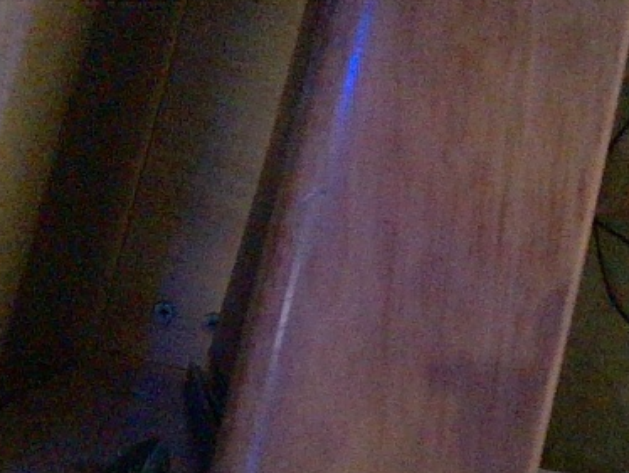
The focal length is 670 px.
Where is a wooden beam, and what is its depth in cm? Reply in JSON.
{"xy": [411, 302], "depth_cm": 9.3}
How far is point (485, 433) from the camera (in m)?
0.095
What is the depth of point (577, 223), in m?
0.098
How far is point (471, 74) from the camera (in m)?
0.094
